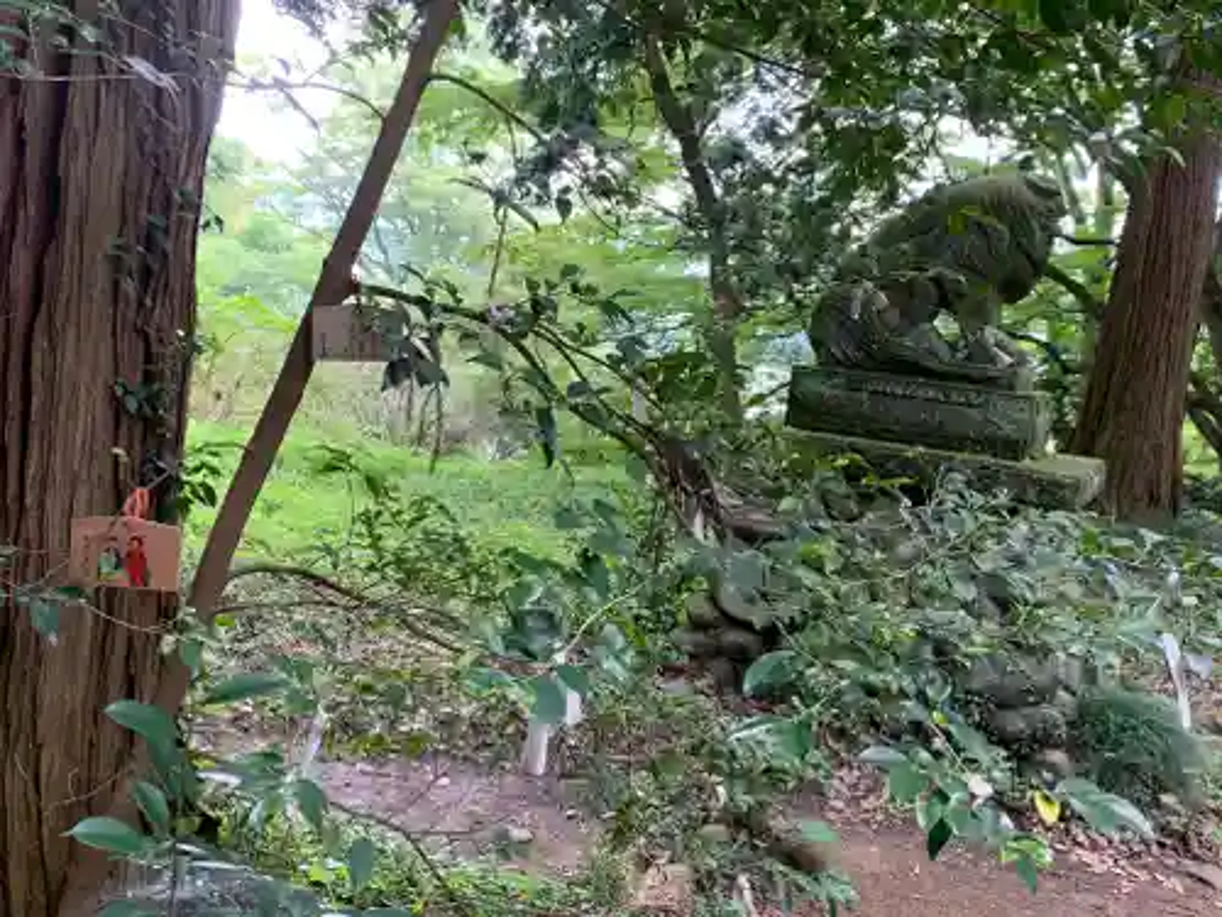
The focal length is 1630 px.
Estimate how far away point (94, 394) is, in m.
2.728
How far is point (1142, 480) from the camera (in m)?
6.300
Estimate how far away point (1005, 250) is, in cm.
492.4
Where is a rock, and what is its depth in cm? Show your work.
Location: (976, 468)
Endpoints: (785, 443), (1101, 487)
Span in the image = sqrt((1101 - 785)**2 + (487 - 443)**2) = 319 px
Actual span ~ 93.5 cm
Depth = focal length * actual span / span in the image = 1630 * 93.5 / 319 = 477.8 cm
